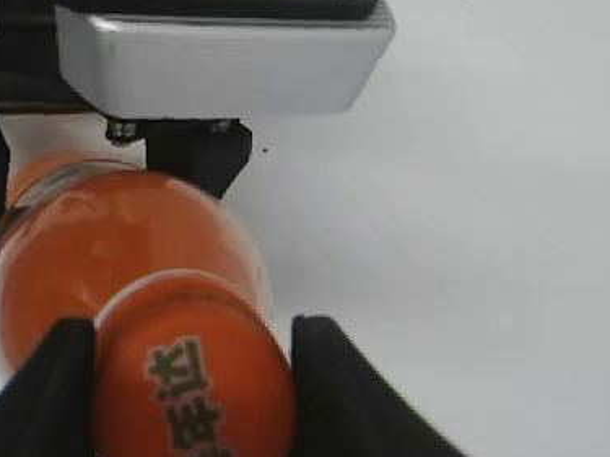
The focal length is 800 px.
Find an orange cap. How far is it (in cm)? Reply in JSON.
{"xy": [194, 383], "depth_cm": 10.3}
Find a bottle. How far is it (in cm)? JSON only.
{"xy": [108, 241], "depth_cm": 15.2}
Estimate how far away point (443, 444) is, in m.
0.084
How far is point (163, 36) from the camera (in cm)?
15.3
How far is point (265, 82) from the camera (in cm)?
16.8
